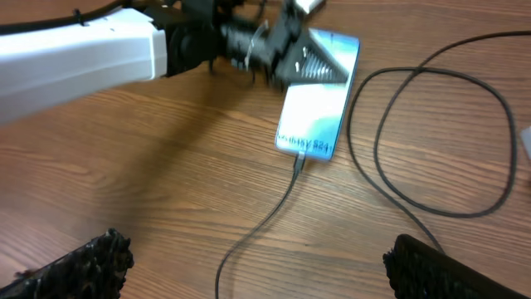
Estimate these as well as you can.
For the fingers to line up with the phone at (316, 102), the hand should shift 6.6 centimeters right.
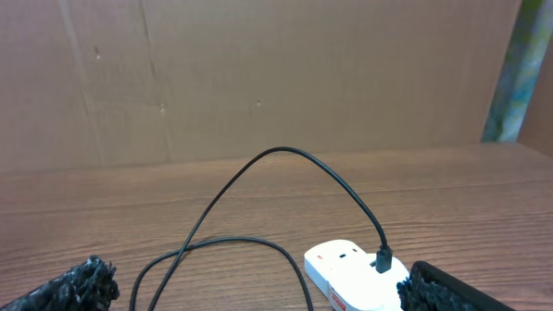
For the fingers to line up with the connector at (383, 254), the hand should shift 10.2 centimeters right.
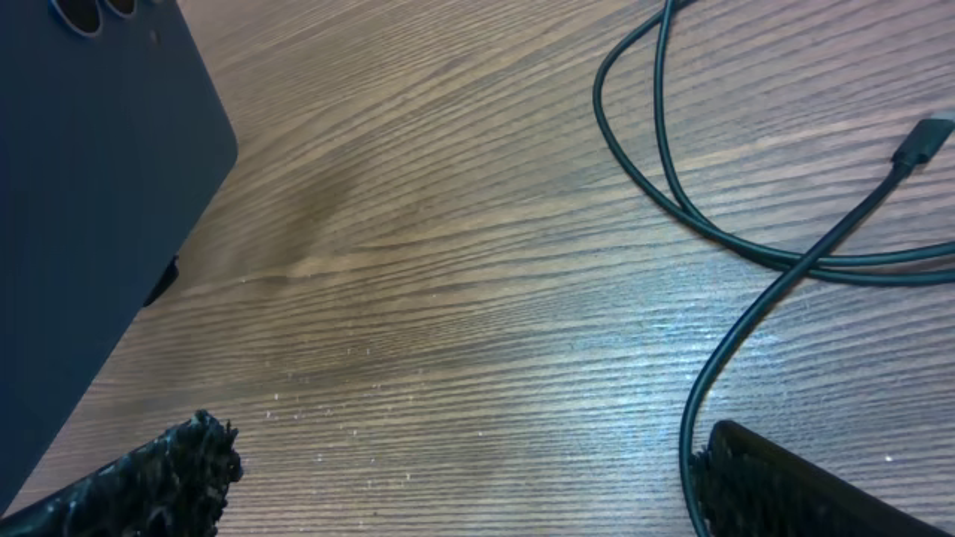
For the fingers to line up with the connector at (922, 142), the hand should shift 18.0 centimeters right.
